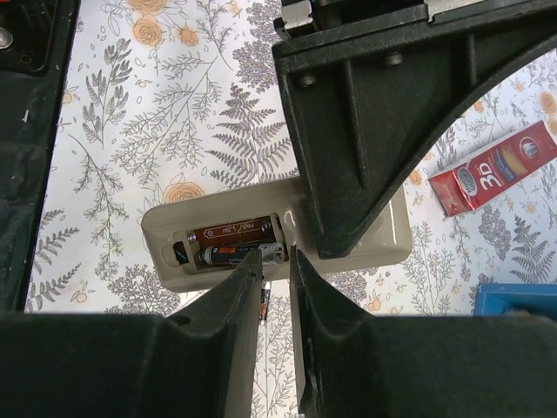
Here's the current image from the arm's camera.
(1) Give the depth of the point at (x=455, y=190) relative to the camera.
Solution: 15.7 inches.
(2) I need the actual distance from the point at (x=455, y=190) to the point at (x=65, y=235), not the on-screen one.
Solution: 15.9 inches.
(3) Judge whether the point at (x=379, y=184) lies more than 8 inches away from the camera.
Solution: No.
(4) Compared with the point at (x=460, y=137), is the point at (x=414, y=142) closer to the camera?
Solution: Yes.
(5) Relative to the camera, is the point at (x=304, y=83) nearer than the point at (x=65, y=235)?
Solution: Yes.
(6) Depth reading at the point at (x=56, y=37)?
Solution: 12.0 inches.
